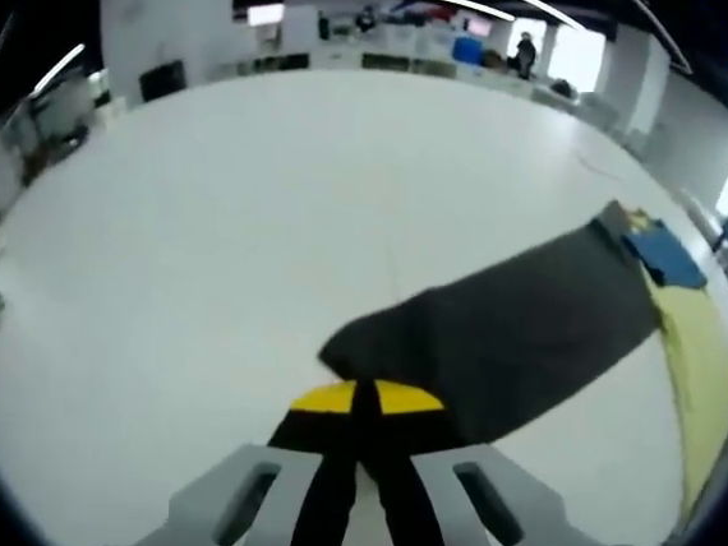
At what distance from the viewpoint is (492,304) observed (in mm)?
152

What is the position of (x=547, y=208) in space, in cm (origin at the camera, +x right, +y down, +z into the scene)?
(19.5, -6.7, 23.5)

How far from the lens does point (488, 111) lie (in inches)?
18.56

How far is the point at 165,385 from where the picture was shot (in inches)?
4.26

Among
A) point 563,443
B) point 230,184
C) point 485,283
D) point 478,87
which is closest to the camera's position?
point 563,443

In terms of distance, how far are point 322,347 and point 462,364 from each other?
71mm

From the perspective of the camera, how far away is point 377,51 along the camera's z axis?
63.07 inches

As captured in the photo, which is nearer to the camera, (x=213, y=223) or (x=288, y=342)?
(x=288, y=342)

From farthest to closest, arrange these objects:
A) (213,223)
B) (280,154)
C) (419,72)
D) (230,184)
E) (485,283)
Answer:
(419,72)
(280,154)
(230,184)
(213,223)
(485,283)

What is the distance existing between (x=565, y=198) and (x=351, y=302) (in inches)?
11.66

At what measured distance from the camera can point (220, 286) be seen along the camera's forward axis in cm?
15.2

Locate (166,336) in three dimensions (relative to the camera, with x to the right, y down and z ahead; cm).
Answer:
(-11.6, 3.8, 12.6)

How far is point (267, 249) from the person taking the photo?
0.173m

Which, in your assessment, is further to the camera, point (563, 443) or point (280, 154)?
point (280, 154)

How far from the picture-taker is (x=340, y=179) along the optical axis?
0.761 ft

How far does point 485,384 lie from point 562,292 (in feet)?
0.349

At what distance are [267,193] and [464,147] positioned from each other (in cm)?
25.0

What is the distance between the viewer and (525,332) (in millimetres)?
140

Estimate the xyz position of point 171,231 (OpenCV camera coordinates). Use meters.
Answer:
(-0.158, -0.033, 0.181)

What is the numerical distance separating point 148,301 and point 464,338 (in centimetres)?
19.8

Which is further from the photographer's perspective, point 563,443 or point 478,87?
point 478,87

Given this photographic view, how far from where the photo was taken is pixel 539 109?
26.51 inches

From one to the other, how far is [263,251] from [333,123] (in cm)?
24.6
